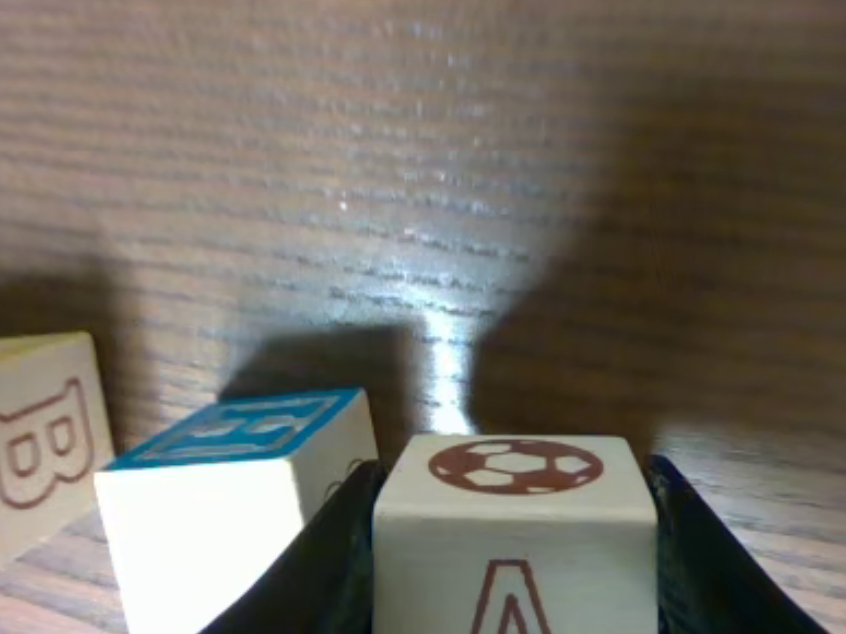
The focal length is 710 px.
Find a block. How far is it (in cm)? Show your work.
Pixel: (512, 514)
Edges: (374, 546), (654, 546)
Span in pixels = 654 - 374 = 280 px
Actual span ~ 3.0 cm
Depth = focal length * actual span / span in pixels = 710 * 3.0 / 280 = 7.6 cm
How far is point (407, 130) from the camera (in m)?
0.11
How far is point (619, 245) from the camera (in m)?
0.11
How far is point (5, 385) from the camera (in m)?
0.11
